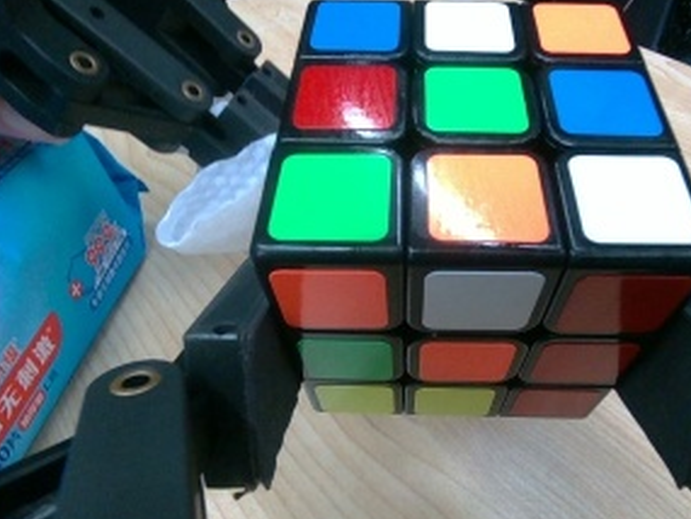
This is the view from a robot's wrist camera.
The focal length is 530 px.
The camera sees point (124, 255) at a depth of 0.23 metres.
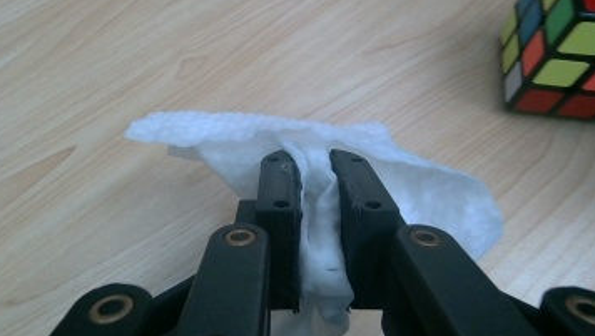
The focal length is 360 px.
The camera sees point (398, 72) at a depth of 0.20 metres.
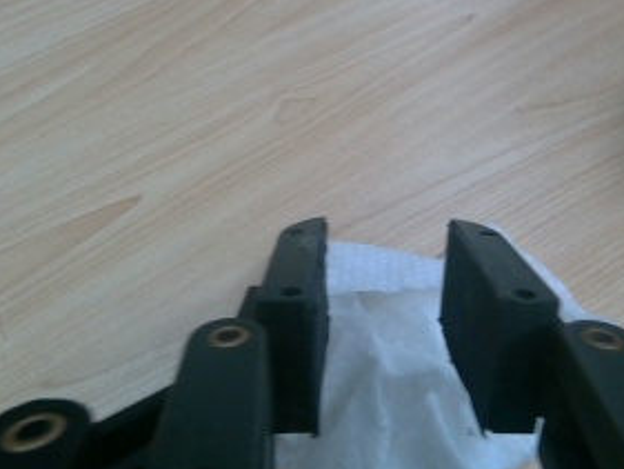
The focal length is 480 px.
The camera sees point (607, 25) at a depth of 0.22 metres.
